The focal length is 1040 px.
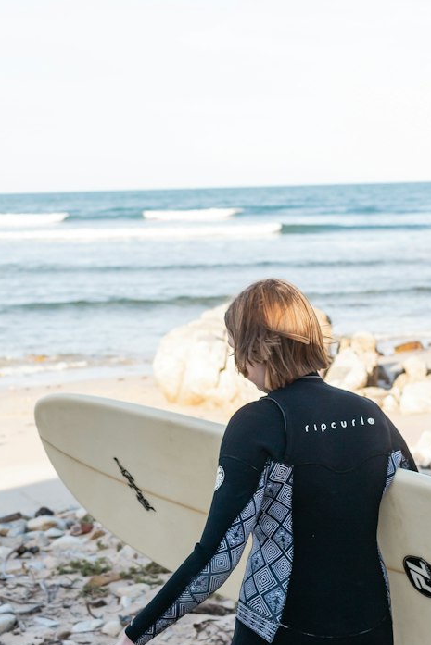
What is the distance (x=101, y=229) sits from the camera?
44450mm

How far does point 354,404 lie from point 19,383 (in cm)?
1083

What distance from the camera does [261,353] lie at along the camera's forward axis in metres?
2.35

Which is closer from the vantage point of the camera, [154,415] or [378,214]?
[154,415]

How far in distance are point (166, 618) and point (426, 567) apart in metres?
0.91

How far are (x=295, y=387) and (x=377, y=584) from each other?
1.64 feet

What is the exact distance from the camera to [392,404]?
34.4 feet

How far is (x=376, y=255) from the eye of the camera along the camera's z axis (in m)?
29.9

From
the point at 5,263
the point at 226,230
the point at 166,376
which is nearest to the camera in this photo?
the point at 166,376

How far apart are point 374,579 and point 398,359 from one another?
11605mm

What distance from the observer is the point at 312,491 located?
2.28 metres

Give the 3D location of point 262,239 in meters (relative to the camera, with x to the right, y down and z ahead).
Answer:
(1.67, -2.92, 37.44)

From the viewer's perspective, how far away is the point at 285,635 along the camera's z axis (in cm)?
225

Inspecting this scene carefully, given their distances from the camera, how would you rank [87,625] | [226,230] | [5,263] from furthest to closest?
[226,230]
[5,263]
[87,625]

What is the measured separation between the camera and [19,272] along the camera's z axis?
86.9 feet

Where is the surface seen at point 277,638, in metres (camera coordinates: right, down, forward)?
(0.14, 0.70, 2.26)

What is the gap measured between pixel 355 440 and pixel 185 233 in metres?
39.4

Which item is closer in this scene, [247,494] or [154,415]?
[247,494]

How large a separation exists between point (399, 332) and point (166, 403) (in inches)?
282

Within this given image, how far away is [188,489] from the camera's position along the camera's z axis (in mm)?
3497

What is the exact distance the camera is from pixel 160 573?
17.8 ft

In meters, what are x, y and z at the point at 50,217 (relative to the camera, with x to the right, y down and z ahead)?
(-8.11, -5.14, 51.91)
